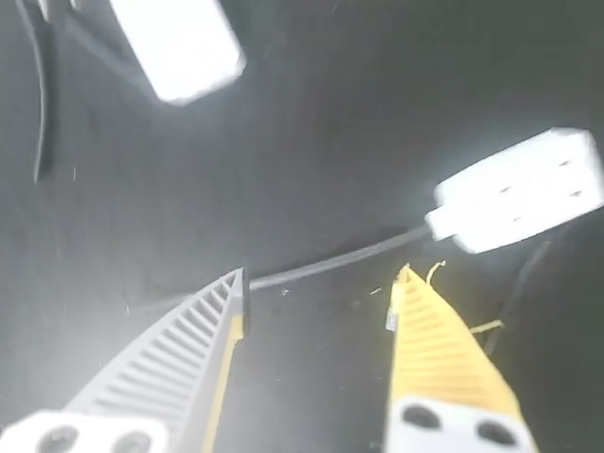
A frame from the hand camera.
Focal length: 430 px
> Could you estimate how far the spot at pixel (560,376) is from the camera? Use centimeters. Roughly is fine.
It's 19 centimeters away.
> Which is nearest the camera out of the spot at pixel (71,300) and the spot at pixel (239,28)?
It looks like the spot at pixel (239,28) is nearer.
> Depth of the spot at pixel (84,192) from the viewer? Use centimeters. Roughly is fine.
The depth is 17 centimeters.
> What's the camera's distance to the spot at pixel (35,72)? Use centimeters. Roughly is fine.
Roughly 16 centimeters from the viewpoint.
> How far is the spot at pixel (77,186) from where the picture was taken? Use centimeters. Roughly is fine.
It's about 17 centimeters away.
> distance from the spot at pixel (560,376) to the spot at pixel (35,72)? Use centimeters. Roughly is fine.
Straight line: 25 centimeters.
